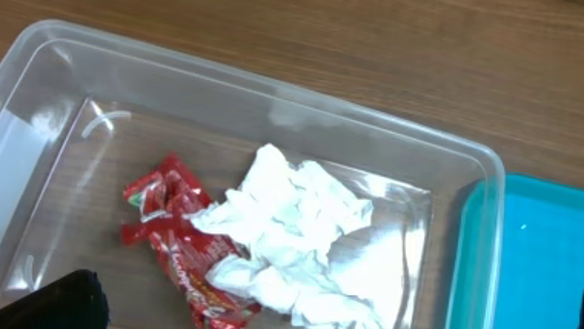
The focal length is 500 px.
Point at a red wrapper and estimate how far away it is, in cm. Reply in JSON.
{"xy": [166, 196], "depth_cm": 35.1}
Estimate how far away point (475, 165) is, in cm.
34.2
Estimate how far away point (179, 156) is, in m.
0.389
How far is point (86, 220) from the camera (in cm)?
36.3
